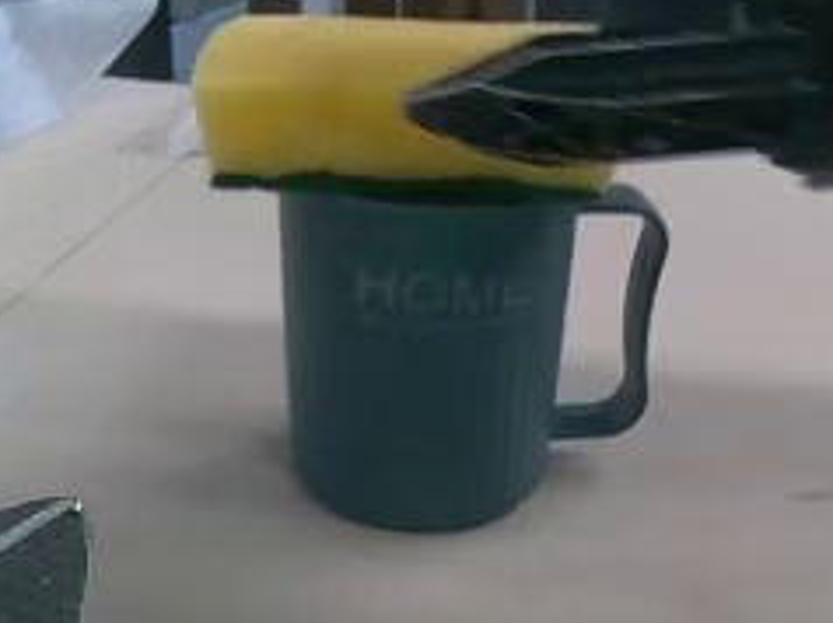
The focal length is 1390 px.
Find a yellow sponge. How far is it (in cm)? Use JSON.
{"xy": [341, 99], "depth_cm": 29.9}
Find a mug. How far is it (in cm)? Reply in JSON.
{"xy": [418, 365], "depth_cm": 33.9}
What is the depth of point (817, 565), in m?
0.36
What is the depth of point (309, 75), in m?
0.30
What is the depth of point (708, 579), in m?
0.35
